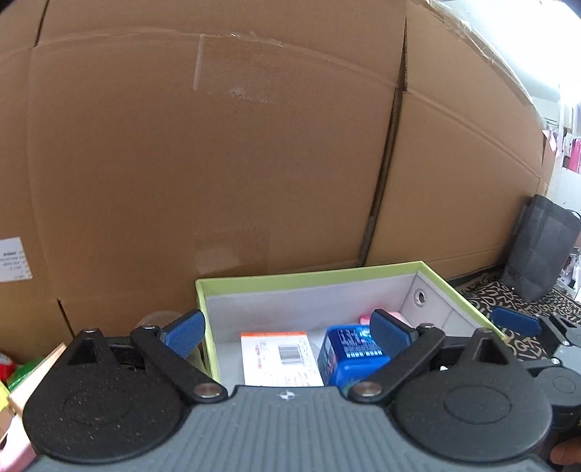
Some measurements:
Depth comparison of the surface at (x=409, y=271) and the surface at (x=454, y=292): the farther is the surface at (x=409, y=271).
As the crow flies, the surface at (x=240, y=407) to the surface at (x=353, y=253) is 275 mm.
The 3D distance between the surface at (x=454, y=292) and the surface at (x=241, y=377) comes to 253 mm.
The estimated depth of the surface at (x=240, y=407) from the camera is 54 mm.
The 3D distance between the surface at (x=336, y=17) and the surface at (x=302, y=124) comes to 113 mm.
